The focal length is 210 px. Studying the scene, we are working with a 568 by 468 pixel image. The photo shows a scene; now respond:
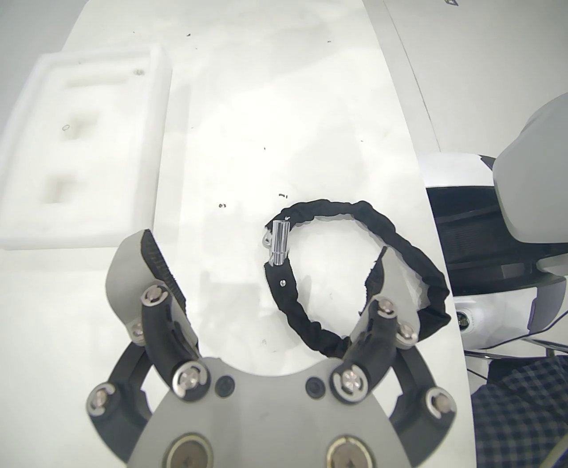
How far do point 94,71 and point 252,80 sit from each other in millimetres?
237

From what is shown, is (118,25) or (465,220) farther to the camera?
(465,220)

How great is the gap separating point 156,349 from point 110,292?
0.112 feet

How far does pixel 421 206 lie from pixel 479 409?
38.3cm

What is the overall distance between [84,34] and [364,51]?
0.53 metres

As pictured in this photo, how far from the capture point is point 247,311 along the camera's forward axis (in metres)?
0.24

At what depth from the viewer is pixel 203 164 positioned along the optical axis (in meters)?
0.29

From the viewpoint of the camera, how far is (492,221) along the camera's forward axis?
0.54 meters

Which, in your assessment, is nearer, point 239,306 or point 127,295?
point 127,295

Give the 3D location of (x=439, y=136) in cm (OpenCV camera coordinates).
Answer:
(92.6, -55.9, 111.6)

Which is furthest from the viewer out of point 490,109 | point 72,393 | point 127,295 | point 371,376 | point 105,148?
point 490,109

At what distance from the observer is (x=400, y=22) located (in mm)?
1342

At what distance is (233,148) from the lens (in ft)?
0.98

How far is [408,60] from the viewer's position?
1.25m

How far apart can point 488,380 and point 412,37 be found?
1.96 metres

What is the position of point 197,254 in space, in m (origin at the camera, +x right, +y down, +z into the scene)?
(-0.089, 0.019, 0.254)

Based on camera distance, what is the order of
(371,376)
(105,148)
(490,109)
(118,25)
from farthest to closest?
1. (490,109)
2. (118,25)
3. (105,148)
4. (371,376)

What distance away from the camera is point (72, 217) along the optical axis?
22.5 cm

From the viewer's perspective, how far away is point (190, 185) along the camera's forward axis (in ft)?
0.92

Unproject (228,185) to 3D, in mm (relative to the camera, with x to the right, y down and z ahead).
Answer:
(-57, -70, 282)

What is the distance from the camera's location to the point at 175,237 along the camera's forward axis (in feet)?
0.85

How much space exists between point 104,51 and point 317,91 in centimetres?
33.5

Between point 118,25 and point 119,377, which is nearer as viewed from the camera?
point 119,377
